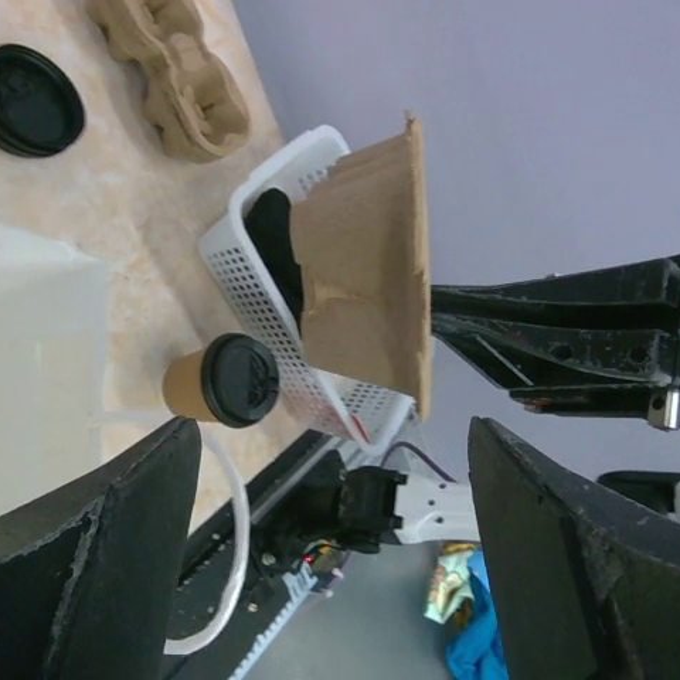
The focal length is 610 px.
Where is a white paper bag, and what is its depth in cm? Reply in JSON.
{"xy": [13, 293], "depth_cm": 28.1}
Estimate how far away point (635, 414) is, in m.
0.285
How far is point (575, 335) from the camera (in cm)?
28.0
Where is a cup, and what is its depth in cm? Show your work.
Position in the image: (217, 381)
Edges: (169, 367), (278, 389)
Size in pixels = √((278 − 169)² + (389 − 367)²) = 111 px
Real size ≈ 10.7 cm
Distance from the camera = focal length × real size ÷ size in pixels = 610 × 10.7 ÷ 111 = 58.8 cm
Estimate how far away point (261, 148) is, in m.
0.812
